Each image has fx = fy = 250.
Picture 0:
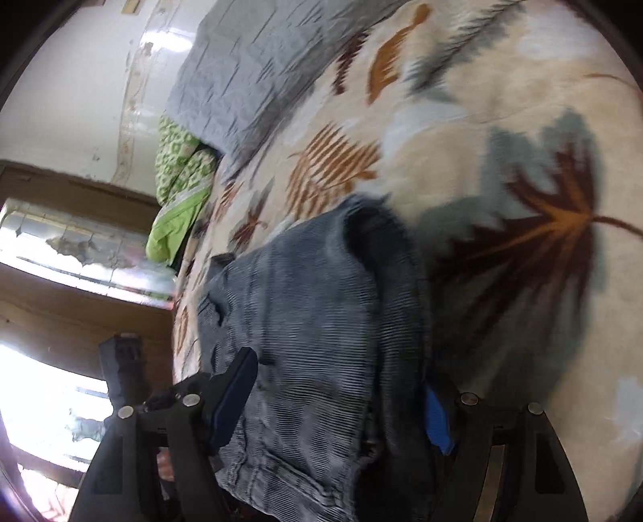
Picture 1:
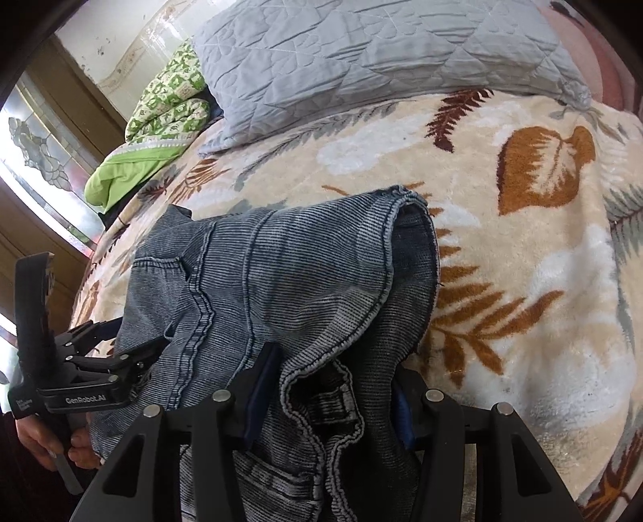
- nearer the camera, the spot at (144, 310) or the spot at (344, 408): The spot at (344, 408)
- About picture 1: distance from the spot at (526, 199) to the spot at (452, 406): 6.1 inches
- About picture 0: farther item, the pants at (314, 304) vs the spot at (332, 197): The spot at (332, 197)
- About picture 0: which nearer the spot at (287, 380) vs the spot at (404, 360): The spot at (404, 360)
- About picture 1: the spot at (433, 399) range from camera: 2.8 inches
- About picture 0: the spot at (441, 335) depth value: 4.1 inches
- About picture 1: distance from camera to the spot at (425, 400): 2.8 inches
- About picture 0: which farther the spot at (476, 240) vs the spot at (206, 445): The spot at (476, 240)
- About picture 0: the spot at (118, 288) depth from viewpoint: 35.3 inches
